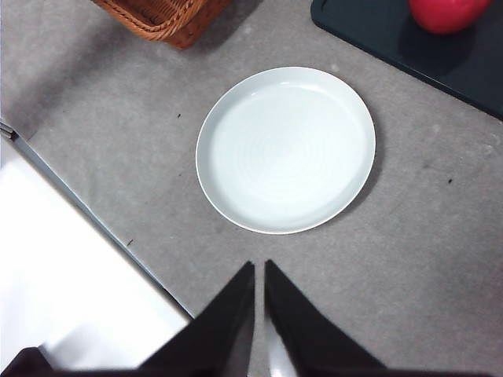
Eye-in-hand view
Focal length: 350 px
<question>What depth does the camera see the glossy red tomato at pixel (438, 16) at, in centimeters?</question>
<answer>33.6cm</answer>
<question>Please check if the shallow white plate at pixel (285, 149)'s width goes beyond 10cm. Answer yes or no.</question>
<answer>yes</answer>
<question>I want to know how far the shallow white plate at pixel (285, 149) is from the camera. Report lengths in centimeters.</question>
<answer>37.5cm</answer>
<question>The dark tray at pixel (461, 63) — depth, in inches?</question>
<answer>14.1in</answer>
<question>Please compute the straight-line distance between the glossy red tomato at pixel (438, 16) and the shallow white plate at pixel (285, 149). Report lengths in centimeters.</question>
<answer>19.1cm</answer>
